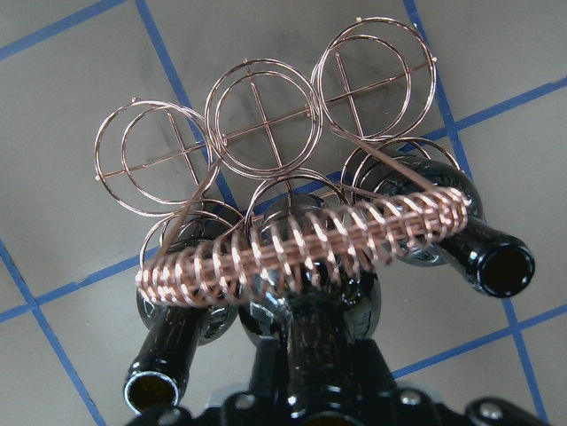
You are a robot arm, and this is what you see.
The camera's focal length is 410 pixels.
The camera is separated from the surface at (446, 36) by 0.40 meters.
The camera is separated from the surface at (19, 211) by 0.43 meters.
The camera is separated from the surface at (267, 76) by 0.41 meters.
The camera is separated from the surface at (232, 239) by 0.11 meters.
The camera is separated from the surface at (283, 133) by 0.42 meters.
